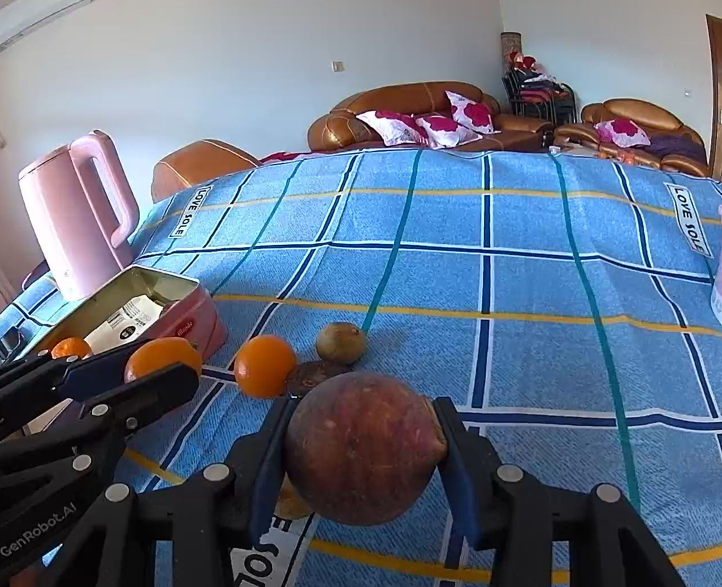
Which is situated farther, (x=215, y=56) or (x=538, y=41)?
(x=538, y=41)

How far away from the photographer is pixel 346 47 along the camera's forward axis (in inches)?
89.89

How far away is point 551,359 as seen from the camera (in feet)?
0.566

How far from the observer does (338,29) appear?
2.167 m

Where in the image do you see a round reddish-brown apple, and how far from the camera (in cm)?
(365,447), 8.2 cm

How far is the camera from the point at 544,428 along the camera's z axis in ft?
0.453

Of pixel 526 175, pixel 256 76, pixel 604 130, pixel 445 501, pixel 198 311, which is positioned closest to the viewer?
pixel 445 501

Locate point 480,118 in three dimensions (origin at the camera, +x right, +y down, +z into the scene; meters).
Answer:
(1.006, -1.500, 2.562)

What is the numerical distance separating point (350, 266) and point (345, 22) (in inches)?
113.22

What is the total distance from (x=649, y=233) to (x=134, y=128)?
243.4 cm

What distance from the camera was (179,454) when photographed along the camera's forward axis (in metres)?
0.159

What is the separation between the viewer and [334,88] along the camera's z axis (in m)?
2.396

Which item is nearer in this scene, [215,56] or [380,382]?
[380,382]

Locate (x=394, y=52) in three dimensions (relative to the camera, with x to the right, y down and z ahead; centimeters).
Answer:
(29.9, -214.0, 253.0)

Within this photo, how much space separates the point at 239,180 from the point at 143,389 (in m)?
0.396

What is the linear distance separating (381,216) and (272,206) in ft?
0.464

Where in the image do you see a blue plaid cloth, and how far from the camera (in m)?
(526,276), 0.237 m

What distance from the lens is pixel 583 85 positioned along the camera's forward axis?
8.895ft

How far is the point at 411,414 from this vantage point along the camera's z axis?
0.296 feet
